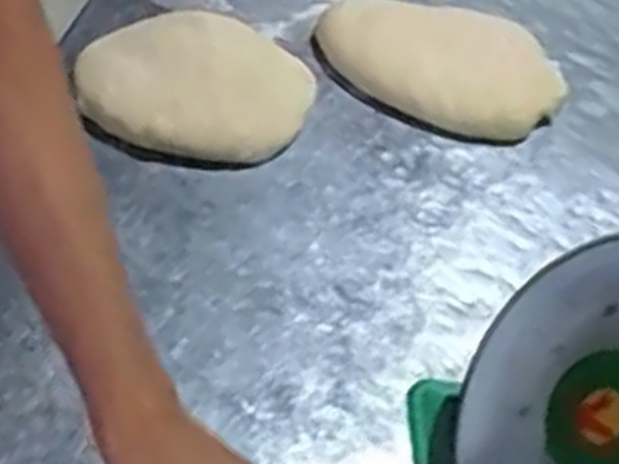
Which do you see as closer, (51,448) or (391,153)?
(51,448)

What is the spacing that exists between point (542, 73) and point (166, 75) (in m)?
0.31

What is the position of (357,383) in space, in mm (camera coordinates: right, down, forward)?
(29, 97, 636)

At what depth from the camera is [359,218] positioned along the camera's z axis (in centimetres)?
71.6

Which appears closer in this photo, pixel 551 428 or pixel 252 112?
pixel 551 428

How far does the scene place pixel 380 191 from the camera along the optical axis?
0.73 meters

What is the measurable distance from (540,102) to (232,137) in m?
0.25

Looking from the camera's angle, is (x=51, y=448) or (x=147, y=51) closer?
(x=51, y=448)

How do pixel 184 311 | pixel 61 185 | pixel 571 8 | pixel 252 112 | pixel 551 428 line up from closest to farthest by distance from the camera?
1. pixel 61 185
2. pixel 551 428
3. pixel 184 311
4. pixel 252 112
5. pixel 571 8

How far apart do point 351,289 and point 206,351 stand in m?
0.12

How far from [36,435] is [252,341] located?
15.4 centimetres

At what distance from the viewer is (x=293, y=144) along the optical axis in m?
0.74

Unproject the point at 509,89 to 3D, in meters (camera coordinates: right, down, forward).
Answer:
(0.156, -0.114, 0.767)

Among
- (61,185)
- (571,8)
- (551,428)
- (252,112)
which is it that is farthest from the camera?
(571,8)

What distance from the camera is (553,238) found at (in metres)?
0.74

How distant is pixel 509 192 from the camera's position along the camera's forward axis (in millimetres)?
749

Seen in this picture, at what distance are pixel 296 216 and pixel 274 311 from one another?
8.2cm

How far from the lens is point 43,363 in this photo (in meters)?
0.60

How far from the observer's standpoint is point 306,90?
0.76 meters

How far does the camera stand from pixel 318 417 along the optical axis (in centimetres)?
61.8

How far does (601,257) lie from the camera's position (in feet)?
1.80

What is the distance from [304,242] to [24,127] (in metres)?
0.31

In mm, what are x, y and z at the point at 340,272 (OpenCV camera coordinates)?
(21, 28, 684)
